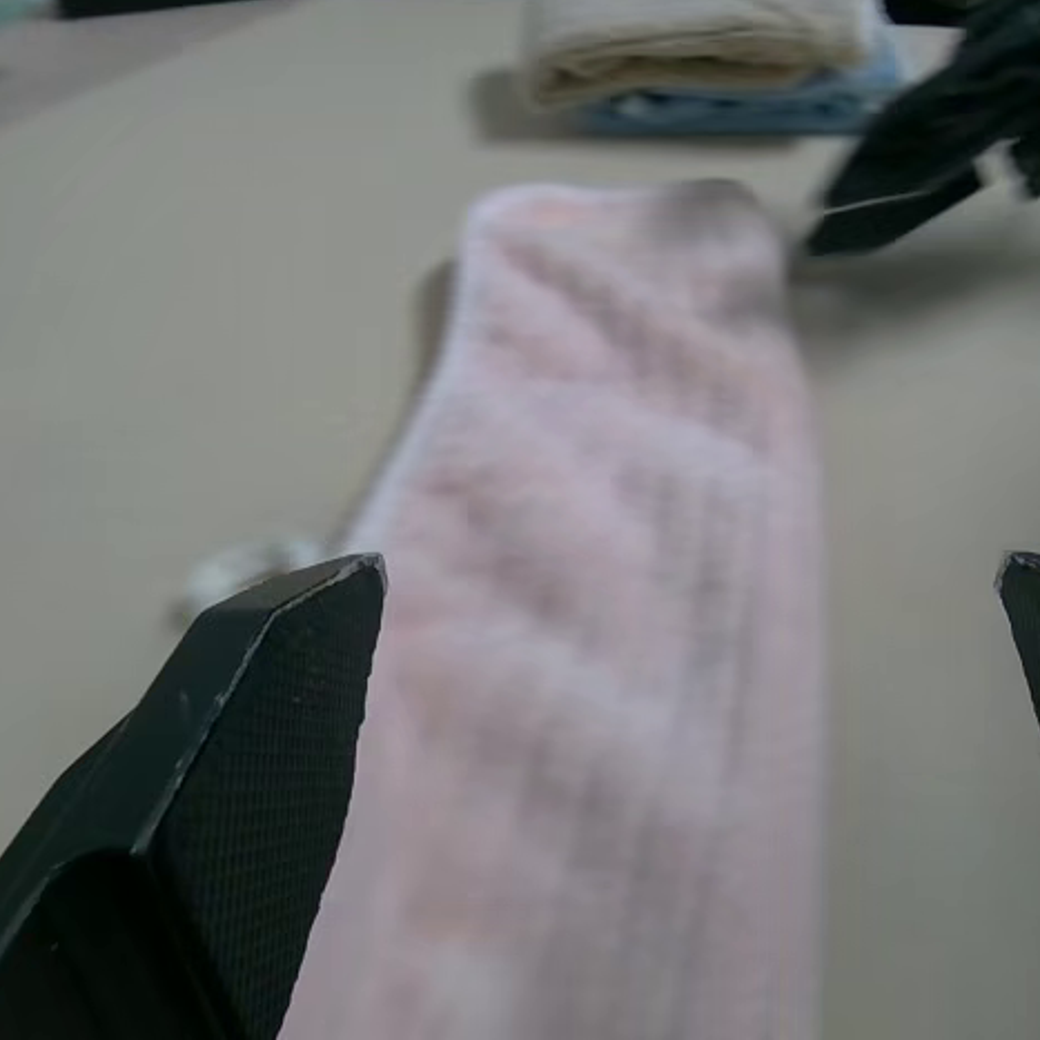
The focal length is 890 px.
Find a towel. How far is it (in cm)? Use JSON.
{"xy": [606, 32], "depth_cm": 40.5}
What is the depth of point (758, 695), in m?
0.189
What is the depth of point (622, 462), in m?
0.247
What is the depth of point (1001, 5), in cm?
28.4
